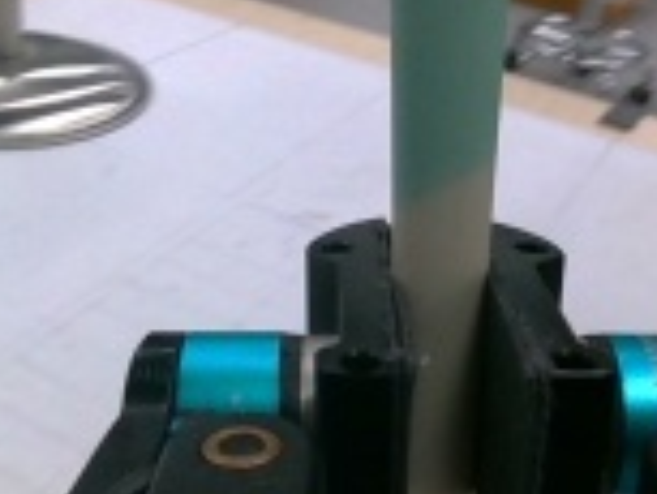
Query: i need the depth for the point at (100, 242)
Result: 373 mm
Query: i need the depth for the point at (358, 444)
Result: 81 mm
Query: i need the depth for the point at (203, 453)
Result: 71 mm
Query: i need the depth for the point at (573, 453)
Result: 78 mm
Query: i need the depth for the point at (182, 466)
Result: 69 mm
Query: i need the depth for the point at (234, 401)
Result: 84 mm
